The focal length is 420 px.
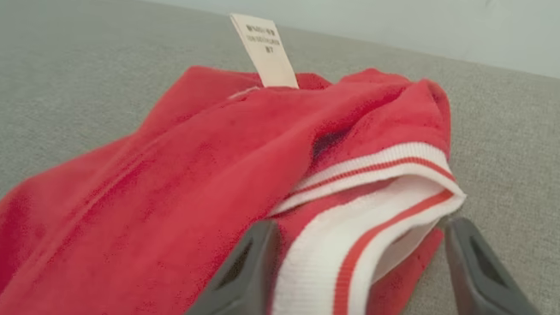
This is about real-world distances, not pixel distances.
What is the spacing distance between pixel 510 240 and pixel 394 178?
0.278ft

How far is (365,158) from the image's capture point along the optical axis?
0.134 meters

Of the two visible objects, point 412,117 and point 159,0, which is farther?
point 159,0

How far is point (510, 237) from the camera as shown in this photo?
172 mm

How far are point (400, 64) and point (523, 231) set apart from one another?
193mm

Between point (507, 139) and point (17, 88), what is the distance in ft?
1.138

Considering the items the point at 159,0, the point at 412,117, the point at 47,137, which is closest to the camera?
the point at 412,117

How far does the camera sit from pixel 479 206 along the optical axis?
18.9 cm

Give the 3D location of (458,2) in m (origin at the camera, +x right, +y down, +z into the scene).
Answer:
(0.196, -0.173, 0.454)

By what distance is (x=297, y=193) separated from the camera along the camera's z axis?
0.132 metres

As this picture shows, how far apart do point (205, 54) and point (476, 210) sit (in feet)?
0.851

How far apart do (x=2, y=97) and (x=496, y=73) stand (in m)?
0.367

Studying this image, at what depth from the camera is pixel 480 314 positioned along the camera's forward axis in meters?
0.073

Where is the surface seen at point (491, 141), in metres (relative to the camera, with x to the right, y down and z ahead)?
(0.124, -0.012, 0.231)

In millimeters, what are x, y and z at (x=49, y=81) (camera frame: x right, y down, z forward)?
(-165, -53, 357)

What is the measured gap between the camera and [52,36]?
445 mm

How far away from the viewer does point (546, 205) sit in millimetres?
184

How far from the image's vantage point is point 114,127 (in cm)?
28.9

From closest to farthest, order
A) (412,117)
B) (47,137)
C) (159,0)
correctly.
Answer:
(412,117) < (47,137) < (159,0)

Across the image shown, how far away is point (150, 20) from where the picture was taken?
456 millimetres
